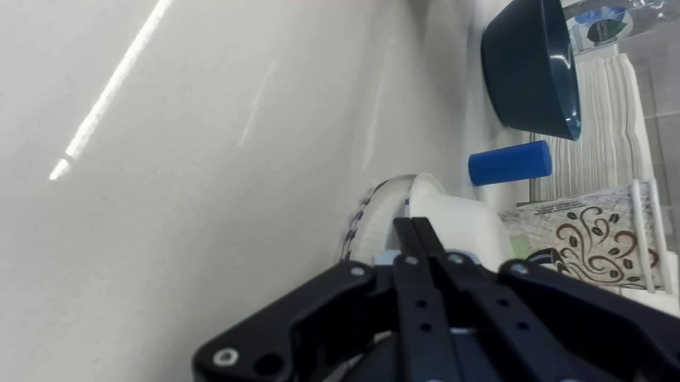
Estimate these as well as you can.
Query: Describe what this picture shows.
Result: A black robot gripper is over a pale, shiny surface, near white dishware, a blue cylinder, a dark blue bowl or cup, and a holder with a brown swirl pattern.
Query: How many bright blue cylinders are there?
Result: There is one bright blue cylinder.
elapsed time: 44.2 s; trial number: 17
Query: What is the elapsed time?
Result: 44.2 s
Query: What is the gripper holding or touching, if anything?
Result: The gripper is over the white dishware, but it isn't clear whether it is touching or holding any of it.
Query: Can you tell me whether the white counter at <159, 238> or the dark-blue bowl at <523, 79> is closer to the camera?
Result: the white counter
